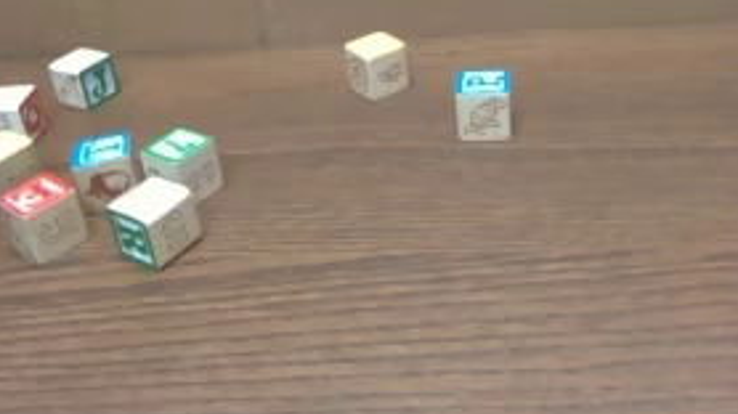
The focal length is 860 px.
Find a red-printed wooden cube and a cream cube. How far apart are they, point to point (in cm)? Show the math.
Red-printed wooden cube: pixel (43, 210), depth ≈ 42.6 cm
Cream cube: pixel (155, 221), depth ≈ 40.7 cm
Offset in the image plane ≈ 6.0 cm
Depth offset = 42.6 − 40.7 = 1.9 cm
Total distance = √(offset in the image plane² + depth offset²) = √(6.0² + 1.9²) = 6.3 cm
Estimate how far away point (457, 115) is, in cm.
48.5
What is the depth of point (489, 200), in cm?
43.5
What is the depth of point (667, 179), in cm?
43.4
